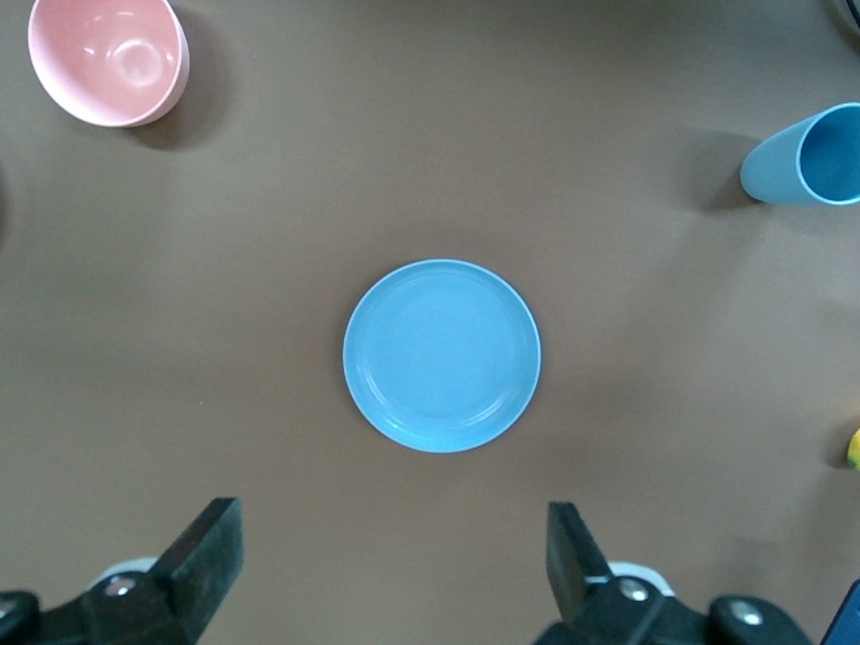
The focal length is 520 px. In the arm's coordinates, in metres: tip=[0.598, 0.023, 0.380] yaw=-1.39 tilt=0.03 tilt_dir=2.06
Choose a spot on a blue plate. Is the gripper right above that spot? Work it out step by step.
Blue plate: pixel (444, 341)
Going straight down, the gripper lands at: (429, 336)
Gap right in the image ≈ 0.015 m
Gap up in the image ≈ -0.006 m
Image right, in the arm's axes = (cos(yaw), sin(yaw)) = (cos(-1.39), sin(-1.39)) = (0.180, -0.984)
Image up, in the arm's axes = (-sin(yaw), cos(yaw)) = (0.984, 0.180)
Move = gap right · image right + gap up · image up = 0.015 · (0.180, -0.984) + (-0.006) · (0.984, 0.180) = (-0.003, -0.016) m
Target = tip + move = (0.598, 0.023) + (-0.003, -0.016) = (0.595, 0.007) m
Distance to move = √((-0.003)² + (-0.016)²) = 0.016 m
Lined up (within 0.02 m)? 0.016 < 0.02, so yes
